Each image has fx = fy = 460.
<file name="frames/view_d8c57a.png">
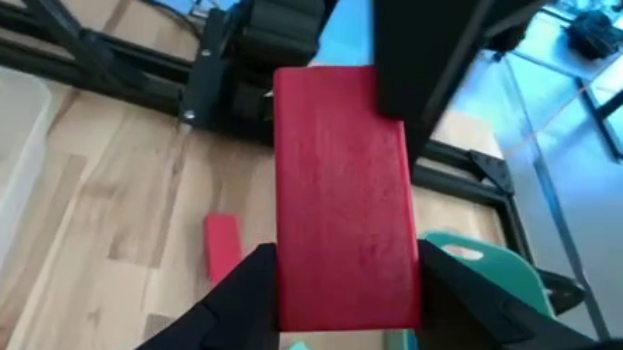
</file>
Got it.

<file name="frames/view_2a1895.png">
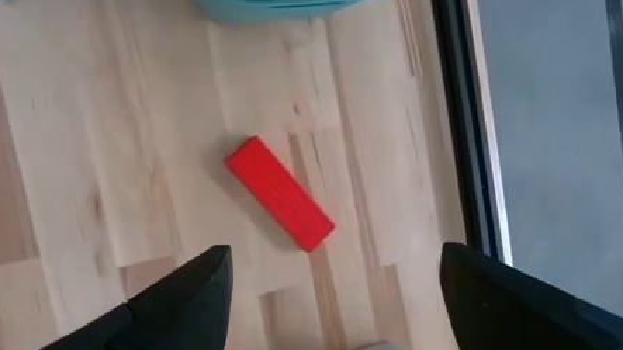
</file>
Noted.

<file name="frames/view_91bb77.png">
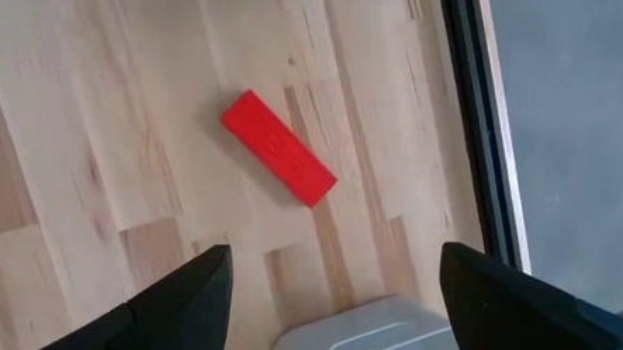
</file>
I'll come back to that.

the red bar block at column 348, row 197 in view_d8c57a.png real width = 1.1 inches
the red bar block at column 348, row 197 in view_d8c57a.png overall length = 2.3 inches
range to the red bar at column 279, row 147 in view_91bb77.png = 12.5 inches
